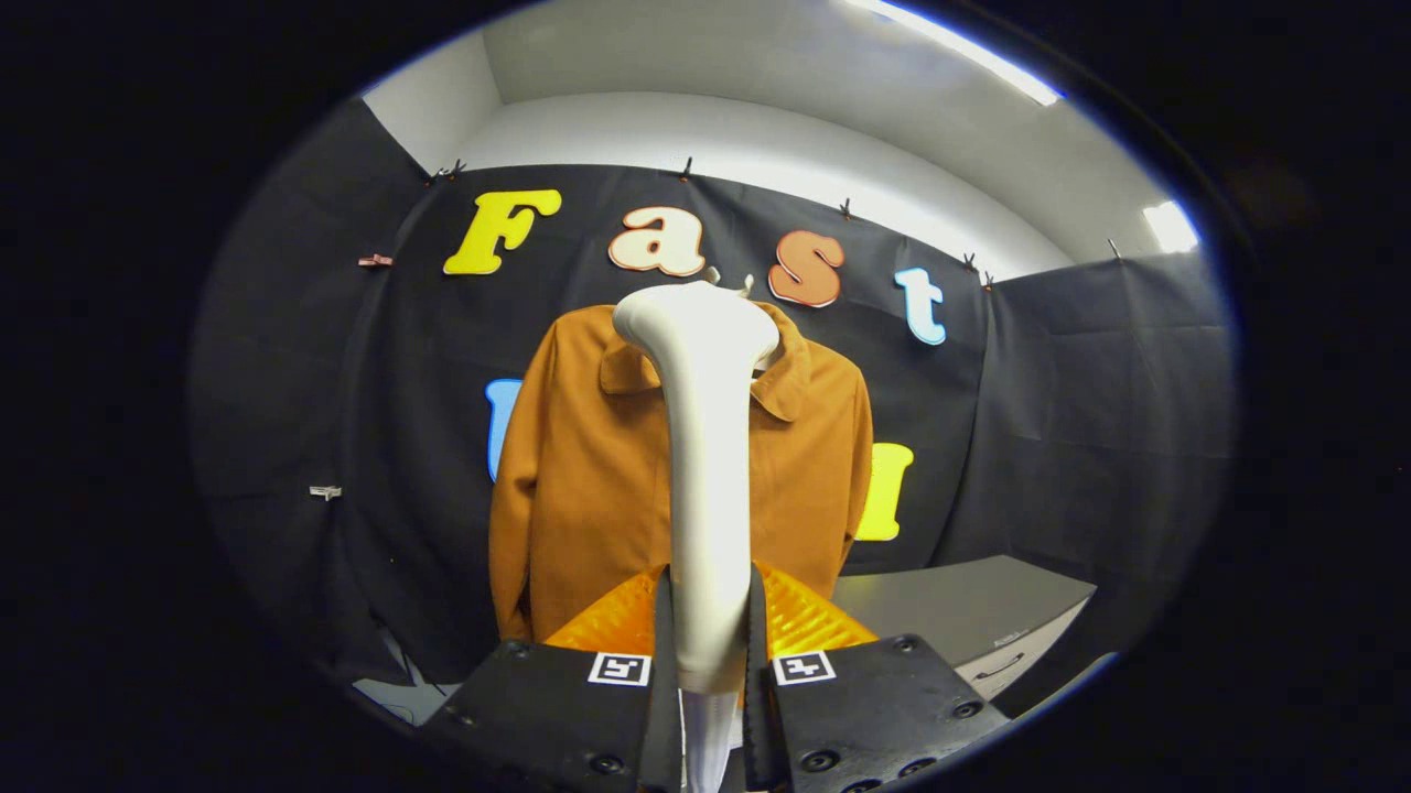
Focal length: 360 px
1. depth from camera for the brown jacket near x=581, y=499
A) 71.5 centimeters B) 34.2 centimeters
B) 34.2 centimeters
